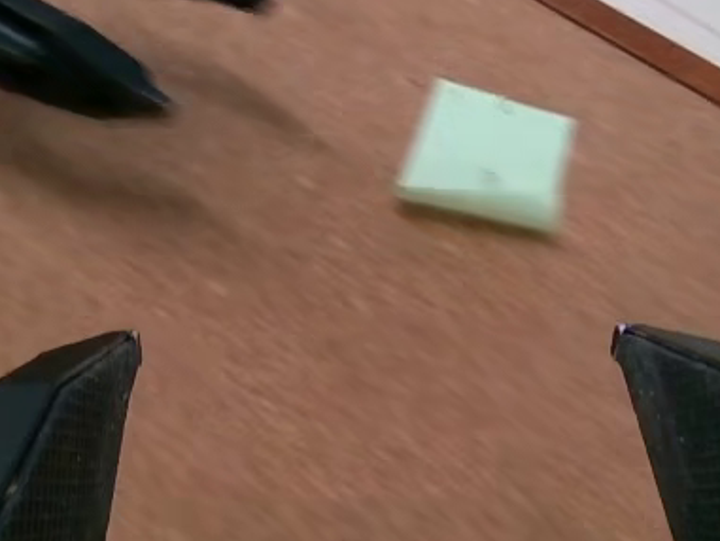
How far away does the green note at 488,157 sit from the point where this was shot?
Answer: 25cm.
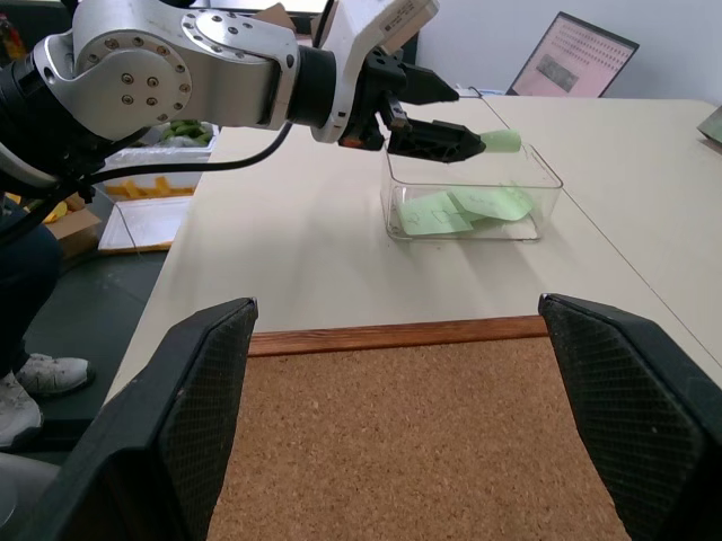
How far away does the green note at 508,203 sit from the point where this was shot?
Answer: 42cm.
